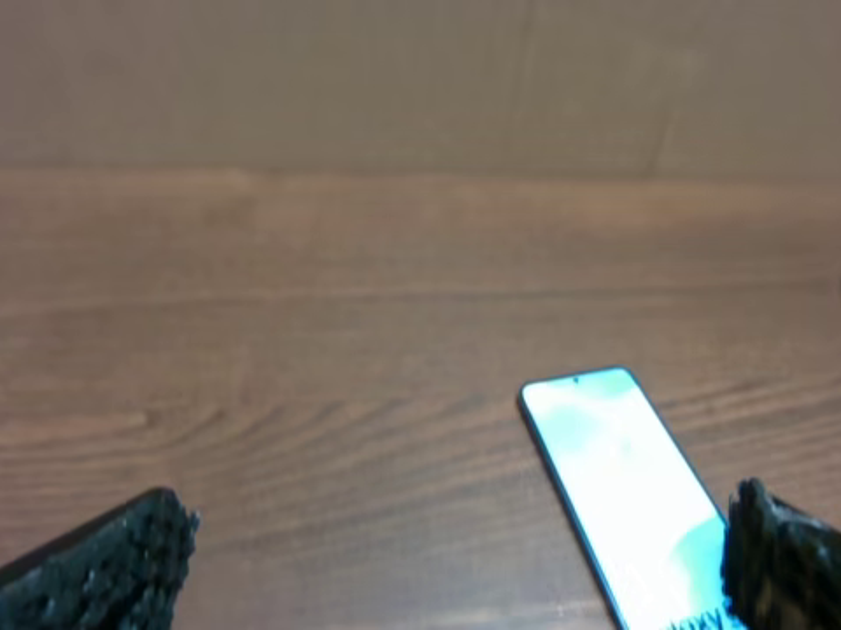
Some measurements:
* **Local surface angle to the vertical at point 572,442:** 88°
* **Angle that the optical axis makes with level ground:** 44°
